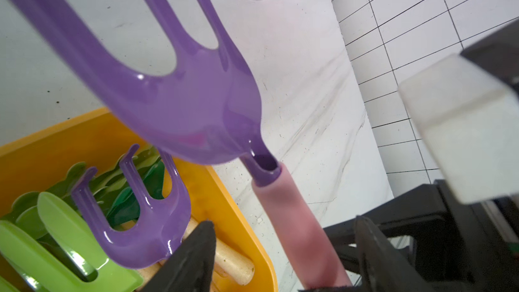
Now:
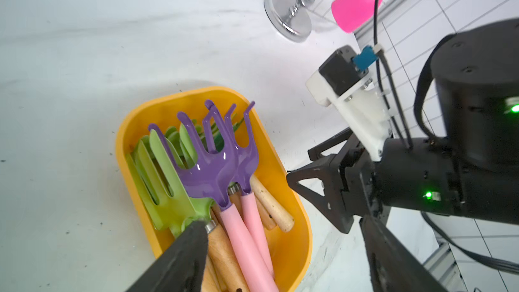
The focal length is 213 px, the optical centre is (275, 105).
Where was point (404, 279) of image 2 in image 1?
on the gripper
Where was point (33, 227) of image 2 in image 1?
out of view
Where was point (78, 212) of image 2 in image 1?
out of view
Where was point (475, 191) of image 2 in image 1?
moved
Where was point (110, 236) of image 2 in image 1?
out of view
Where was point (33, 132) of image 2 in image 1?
out of view
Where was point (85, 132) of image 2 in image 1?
out of view
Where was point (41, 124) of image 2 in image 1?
out of view
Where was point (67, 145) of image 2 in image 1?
out of view
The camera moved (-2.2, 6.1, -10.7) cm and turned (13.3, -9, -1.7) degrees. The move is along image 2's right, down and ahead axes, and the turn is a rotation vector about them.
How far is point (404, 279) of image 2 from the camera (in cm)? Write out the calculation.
Match in image 1: it moves with the camera, so can't triangulate
Depth ≈ 6.2 cm
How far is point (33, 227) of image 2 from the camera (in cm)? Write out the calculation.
Match in image 1: out of view, so can't triangulate
Depth ≈ 19.0 cm
